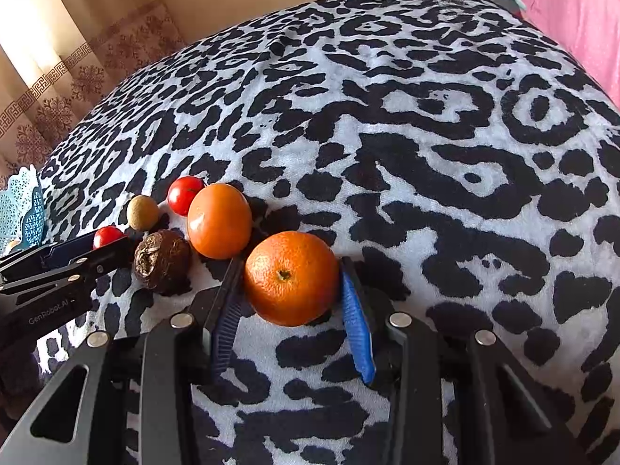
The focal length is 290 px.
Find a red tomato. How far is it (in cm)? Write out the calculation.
Position in the image: (182, 191)
Edge pixels: (172, 210), (193, 176)
Apparent size = √((193 - 172)² + (210 - 176)²) = 40 px
True size ≈ 2.6 cm
Depth = focal length × true size / apparent size = 290 × 2.6 / 40 = 18.9 cm
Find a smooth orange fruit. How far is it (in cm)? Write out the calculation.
Position in the image: (292, 270)
Edge pixels: (244, 278), (338, 278)
Apparent size = 338 - 244 = 94 px
True size ≈ 3.6 cm
Depth = focal length × true size / apparent size = 290 × 3.6 / 94 = 11.1 cm
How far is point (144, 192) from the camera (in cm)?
23.0
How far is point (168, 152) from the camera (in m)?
0.255
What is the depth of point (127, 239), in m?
0.185
